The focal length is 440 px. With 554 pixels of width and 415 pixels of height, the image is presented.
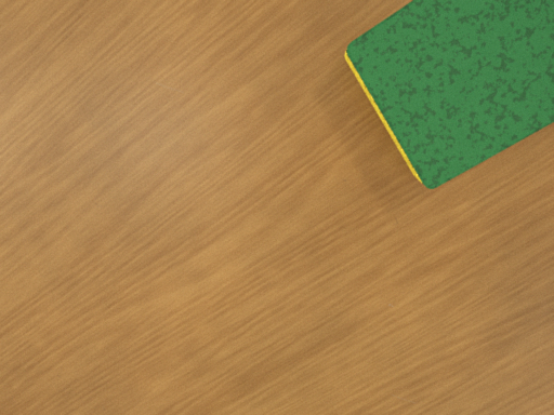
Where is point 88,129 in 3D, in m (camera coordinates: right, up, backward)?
(-0.087, 0.036, -0.205)

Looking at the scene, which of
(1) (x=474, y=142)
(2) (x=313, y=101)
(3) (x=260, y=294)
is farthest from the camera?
(3) (x=260, y=294)

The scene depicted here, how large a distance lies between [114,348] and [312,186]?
5.33 inches

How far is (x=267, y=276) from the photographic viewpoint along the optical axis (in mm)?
213

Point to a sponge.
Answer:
(459, 79)

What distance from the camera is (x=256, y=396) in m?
0.23

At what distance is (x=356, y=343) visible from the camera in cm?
21.6

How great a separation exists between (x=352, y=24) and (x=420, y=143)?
58 millimetres

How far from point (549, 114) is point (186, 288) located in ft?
0.56

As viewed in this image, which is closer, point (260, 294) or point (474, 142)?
point (474, 142)

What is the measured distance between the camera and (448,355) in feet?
0.69

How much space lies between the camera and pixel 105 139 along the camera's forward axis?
206mm

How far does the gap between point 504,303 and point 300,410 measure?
11.3cm

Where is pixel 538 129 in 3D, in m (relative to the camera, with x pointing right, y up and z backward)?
(0.093, 0.028, -0.159)

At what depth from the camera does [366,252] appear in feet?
0.67

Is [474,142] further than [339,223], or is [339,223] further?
[339,223]

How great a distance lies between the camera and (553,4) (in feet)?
0.49

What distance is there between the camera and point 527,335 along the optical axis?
8.06 inches
